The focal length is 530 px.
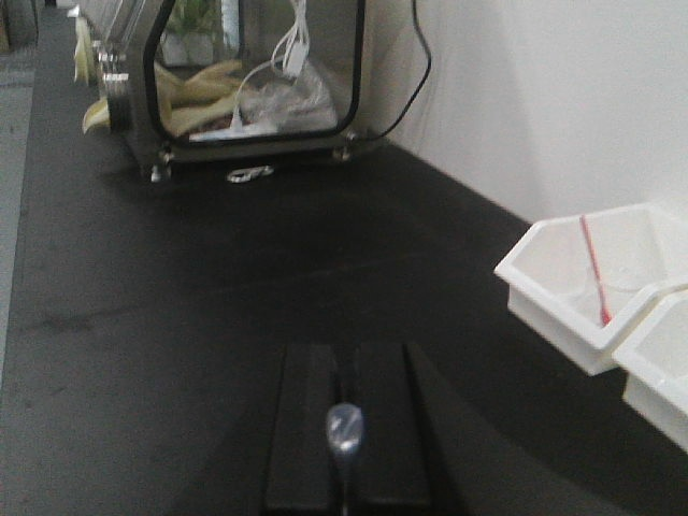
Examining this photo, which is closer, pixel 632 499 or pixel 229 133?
pixel 632 499

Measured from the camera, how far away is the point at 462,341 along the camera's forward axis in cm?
60.8

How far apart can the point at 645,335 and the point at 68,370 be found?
555 mm

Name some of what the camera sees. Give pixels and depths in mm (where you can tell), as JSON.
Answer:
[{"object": "metal clip", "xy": [249, 173], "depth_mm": 1021}, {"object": "glass-fronted box", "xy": [248, 75]}]

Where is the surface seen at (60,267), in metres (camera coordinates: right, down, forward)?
(-0.365, 0.032, 0.690)

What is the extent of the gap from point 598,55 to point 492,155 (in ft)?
0.84

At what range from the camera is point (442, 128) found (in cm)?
107.3

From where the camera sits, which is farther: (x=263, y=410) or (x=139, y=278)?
(x=139, y=278)

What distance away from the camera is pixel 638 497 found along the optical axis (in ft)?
1.45

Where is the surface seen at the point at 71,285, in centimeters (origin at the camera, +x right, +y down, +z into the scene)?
(-33.3, 5.3, 65.5)

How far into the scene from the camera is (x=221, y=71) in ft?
3.47

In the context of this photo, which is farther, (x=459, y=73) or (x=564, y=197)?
(x=459, y=73)

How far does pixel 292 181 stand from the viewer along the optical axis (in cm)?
101.3

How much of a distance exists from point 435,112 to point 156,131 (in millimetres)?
540

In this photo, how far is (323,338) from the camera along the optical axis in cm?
59.5

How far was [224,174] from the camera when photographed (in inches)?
40.11

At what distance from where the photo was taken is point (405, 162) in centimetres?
114.2

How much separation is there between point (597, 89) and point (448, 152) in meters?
0.35
